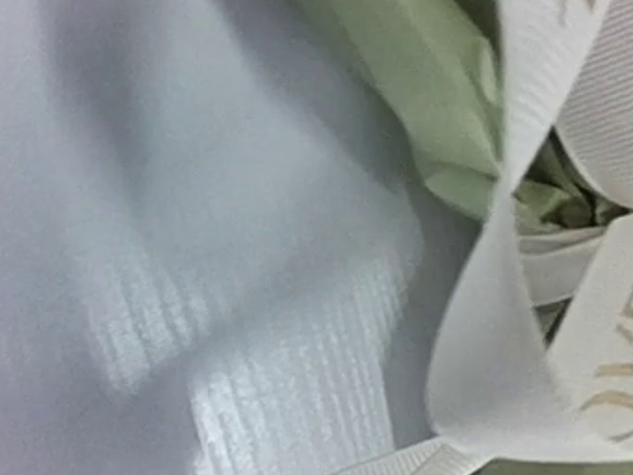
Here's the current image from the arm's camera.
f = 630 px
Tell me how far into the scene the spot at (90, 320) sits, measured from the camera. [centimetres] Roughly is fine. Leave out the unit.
11
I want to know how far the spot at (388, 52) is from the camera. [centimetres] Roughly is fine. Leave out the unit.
10
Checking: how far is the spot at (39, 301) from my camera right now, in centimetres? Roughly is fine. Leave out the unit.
11
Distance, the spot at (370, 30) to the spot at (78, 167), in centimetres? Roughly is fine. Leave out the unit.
6
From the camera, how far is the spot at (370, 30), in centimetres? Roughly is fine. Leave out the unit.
10
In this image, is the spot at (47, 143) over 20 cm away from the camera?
No
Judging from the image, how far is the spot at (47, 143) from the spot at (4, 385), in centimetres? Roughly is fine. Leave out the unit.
4
